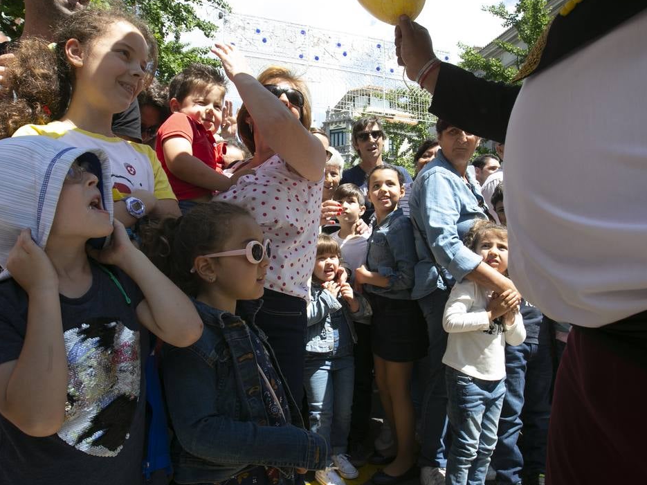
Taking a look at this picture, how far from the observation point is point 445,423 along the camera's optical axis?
9.82ft

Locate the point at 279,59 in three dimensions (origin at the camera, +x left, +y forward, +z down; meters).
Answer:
(1.05, 12.08, -4.30)

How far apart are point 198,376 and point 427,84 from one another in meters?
1.08

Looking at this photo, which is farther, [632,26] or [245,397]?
[245,397]

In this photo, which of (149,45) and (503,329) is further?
(503,329)

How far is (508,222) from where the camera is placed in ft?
3.53

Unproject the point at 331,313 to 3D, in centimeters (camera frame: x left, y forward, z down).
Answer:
(-5, 312, 43)

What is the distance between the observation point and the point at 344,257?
3706 mm

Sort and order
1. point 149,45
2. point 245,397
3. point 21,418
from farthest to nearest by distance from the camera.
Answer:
point 149,45 → point 245,397 → point 21,418

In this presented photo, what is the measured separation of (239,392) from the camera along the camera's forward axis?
1.48 metres

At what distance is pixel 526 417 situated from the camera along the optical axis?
10.3 ft

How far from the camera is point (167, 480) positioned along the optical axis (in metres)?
1.45

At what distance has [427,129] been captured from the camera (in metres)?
20.8

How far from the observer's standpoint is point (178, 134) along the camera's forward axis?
231 cm

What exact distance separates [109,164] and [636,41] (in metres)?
1.17

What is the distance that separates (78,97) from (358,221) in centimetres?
260

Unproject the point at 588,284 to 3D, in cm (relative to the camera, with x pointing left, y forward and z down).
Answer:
(-41, 83, 6)

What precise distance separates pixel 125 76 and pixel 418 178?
1.97 metres

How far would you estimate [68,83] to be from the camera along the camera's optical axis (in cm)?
158

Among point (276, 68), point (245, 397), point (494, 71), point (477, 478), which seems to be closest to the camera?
point (245, 397)

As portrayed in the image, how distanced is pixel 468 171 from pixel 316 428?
196 cm

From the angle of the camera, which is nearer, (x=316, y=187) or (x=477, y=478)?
(x=316, y=187)

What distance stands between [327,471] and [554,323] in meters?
1.60
